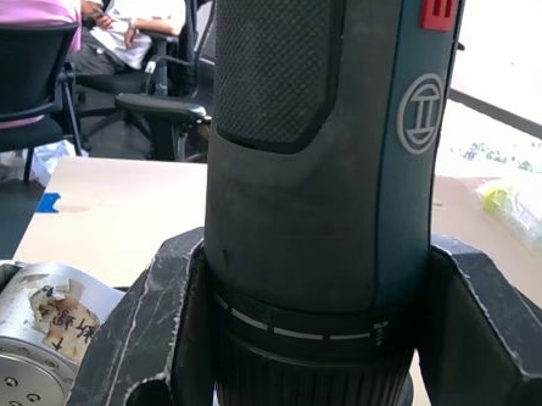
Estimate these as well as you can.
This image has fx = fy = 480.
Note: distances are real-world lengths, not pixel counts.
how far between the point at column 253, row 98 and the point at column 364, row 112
A string stretched from the point at column 253, row 98 to the point at column 364, row 112 would measure 15 millimeters.
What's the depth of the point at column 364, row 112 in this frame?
The z-distance from the camera to the point at column 364, row 112 is 61 millimeters.
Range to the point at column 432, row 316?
The point at column 432, row 316 appears at a camera distance of 78 millimeters.
